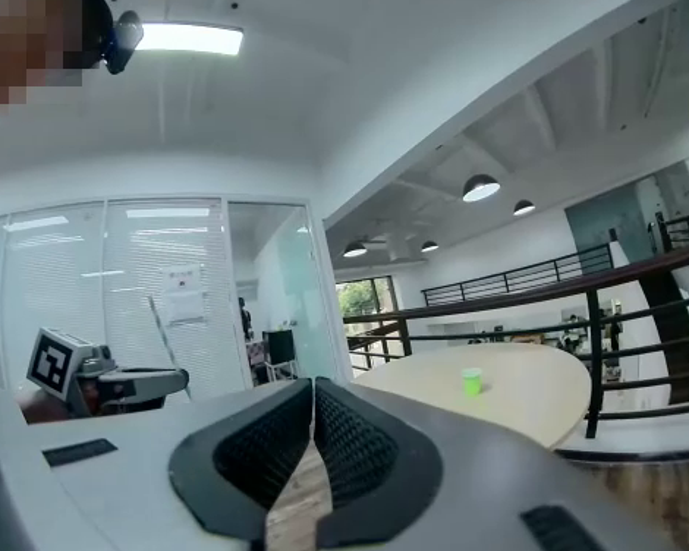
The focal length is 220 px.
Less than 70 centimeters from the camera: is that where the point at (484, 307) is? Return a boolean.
false
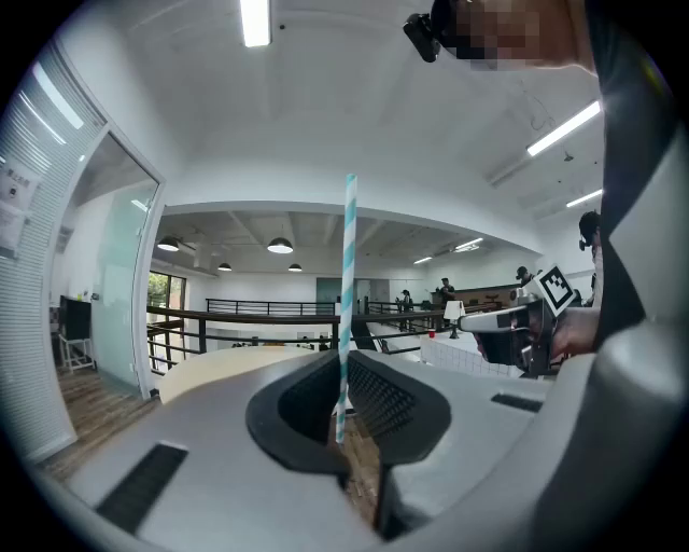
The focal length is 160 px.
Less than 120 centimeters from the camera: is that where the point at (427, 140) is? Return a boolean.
false
